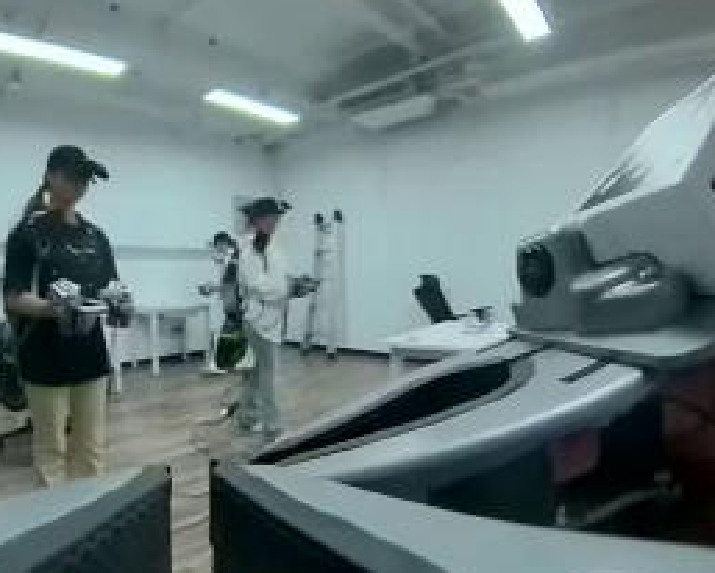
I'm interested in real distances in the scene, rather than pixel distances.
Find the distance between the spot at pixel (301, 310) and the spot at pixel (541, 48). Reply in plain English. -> The distance is about 4.15 metres.
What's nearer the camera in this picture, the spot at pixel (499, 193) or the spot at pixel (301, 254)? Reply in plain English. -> The spot at pixel (499, 193), I think.
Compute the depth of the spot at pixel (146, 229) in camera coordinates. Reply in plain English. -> It's 4.44 metres away.
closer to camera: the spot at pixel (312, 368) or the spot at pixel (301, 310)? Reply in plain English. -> The spot at pixel (312, 368) sits closer.
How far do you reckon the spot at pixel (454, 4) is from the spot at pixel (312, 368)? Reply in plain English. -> Roughly 4.03 metres.
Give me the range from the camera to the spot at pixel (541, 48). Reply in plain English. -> Looks like 3.95 metres.
